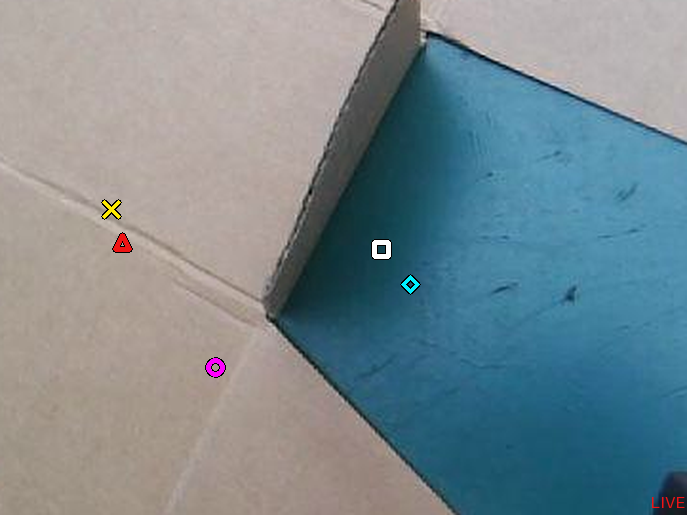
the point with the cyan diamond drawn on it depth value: 28.0cm
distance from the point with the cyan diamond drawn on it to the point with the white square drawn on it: 1.4cm
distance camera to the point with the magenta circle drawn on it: 29.0cm
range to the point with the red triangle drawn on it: 30.3cm
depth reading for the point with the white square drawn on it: 28.3cm
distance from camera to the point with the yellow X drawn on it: 30.5cm
